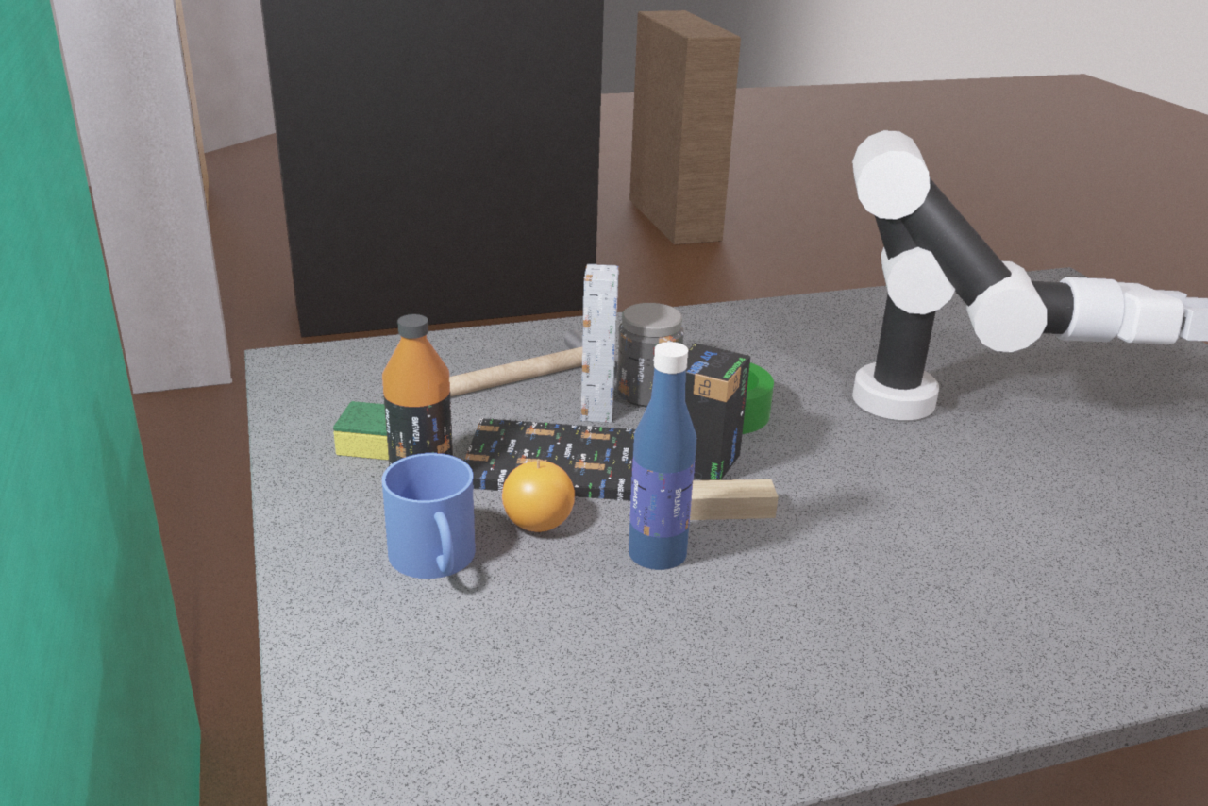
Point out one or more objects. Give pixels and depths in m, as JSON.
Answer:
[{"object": "bottle", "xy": [662, 467], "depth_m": 1.024}, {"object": "box", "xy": [598, 342], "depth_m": 1.283}]

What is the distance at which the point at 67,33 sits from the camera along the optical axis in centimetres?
232.1

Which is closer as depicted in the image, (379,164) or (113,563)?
(113,563)

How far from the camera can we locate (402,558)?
1055 mm

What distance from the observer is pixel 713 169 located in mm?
3695

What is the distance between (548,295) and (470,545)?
220.0cm

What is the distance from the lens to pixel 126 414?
1.411 metres

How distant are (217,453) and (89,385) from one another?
4.574 ft

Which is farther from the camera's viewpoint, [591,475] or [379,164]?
[379,164]

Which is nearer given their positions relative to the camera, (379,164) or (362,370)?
(362,370)

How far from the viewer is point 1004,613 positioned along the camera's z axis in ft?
3.413

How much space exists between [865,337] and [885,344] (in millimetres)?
229

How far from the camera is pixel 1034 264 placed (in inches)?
147.17

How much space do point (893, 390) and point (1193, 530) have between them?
0.367 m

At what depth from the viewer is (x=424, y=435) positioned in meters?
1.131

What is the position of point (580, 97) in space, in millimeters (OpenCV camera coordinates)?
(-63, -836, 2968)

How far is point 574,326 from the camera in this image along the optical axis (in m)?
1.577

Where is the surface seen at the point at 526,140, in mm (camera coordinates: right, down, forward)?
(-214, -723, 2979)
